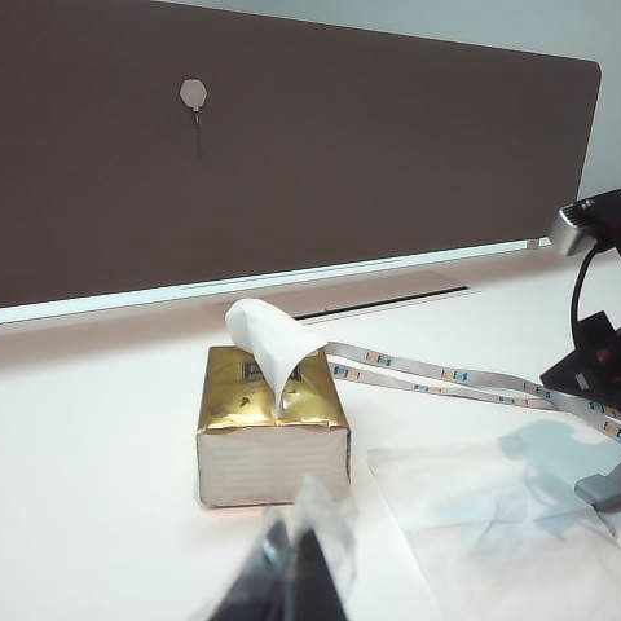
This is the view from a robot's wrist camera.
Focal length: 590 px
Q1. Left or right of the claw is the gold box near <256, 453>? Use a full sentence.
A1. To bring the tool in line with the gold box near <256, 453>, nudge it left.

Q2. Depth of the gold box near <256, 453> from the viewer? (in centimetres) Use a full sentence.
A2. The gold box near <256, 453> sits 37.4 cm from the camera.

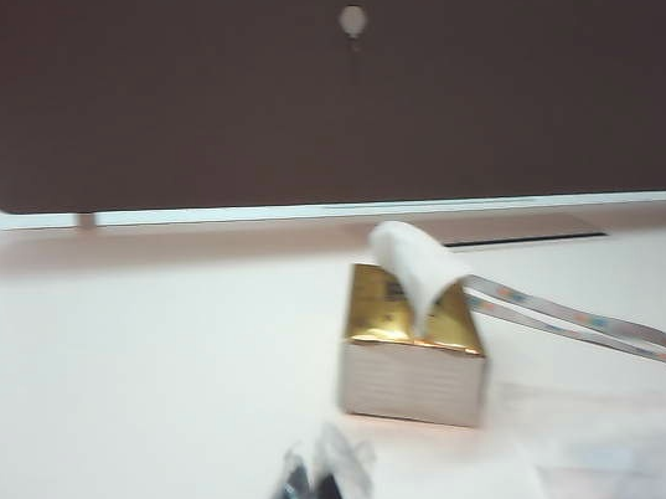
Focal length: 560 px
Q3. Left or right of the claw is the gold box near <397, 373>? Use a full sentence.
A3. To bring the tool in line with the gold box near <397, 373>, nudge it right.

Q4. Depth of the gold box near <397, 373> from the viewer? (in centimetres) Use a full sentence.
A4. The gold box near <397, 373> sits 37.4 cm from the camera.

